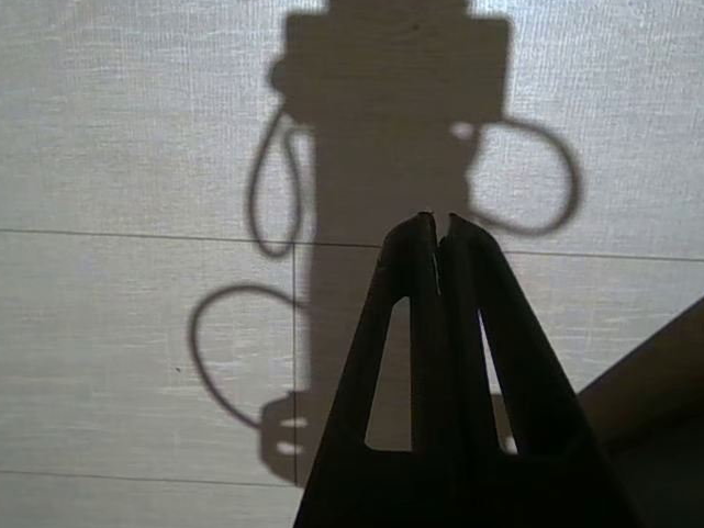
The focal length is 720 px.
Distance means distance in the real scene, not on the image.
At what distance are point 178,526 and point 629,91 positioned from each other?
452 millimetres

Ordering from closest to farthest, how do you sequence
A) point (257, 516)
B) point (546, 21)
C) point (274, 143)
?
point (546, 21)
point (274, 143)
point (257, 516)

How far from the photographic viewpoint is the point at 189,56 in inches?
16.56

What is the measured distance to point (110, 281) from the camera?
1.576 ft

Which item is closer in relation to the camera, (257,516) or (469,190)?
(469,190)

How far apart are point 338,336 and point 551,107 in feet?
0.660

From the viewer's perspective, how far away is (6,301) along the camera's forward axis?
491mm

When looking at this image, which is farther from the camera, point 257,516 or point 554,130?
point 257,516

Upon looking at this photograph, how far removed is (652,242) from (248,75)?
0.889 feet

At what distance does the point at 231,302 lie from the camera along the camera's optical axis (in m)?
0.481

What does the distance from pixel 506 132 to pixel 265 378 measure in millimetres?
233

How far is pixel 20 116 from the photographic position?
440 mm

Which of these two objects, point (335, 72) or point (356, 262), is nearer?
point (335, 72)

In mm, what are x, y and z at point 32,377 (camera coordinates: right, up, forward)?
(-227, -80, 514)

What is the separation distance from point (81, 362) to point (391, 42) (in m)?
0.304

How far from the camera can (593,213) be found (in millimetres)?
445

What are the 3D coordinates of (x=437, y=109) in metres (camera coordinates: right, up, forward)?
(0.051, 0.092, 0.425)

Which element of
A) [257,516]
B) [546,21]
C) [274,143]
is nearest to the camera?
[546,21]

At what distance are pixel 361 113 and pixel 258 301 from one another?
142 millimetres

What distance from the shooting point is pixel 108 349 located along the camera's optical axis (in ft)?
1.643

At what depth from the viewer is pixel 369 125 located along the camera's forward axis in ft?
1.415

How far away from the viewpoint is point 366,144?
1.429 feet

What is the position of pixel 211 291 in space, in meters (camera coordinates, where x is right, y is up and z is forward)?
(-0.093, -0.018, 0.479)
